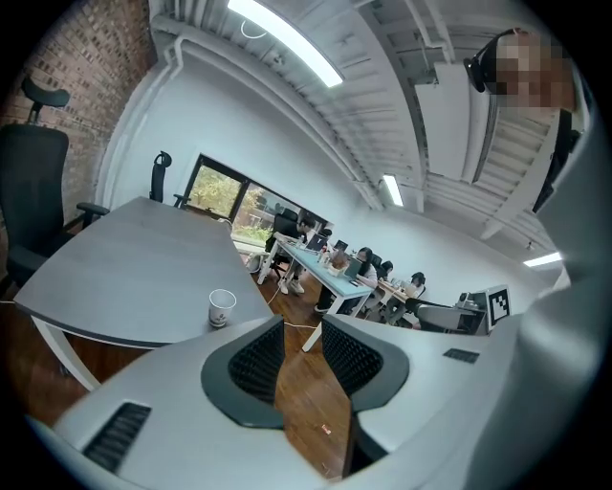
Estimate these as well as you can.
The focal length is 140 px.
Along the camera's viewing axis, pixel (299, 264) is 208.1 centimeters out.
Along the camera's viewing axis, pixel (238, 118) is 159.9 centimeters out.
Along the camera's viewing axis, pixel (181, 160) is 142.2 centimeters out.
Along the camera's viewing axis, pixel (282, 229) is 201.8 centimeters out.
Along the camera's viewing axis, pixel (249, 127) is 175.9 centimeters out.
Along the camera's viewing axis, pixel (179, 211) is 91.7 centimeters out.
